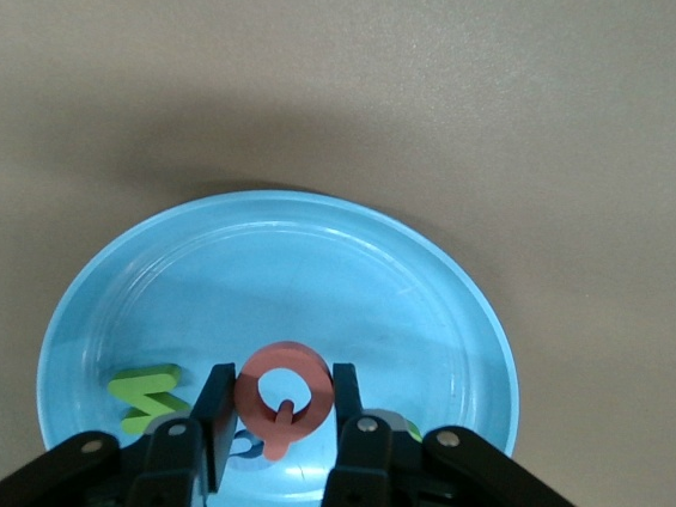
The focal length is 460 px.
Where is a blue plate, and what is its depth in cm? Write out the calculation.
Location: (230, 274)
Opposite edges: (52, 318), (499, 324)
Span in the image = sqrt((499 - 52)^2 + (324 - 318)^2) = 447 px
True span ≈ 17.2 cm
Depth = focal length * true span / span in the image = 460 * 17.2 / 447 = 17.7 cm
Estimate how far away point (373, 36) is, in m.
0.176
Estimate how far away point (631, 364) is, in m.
0.207
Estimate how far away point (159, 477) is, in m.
0.092
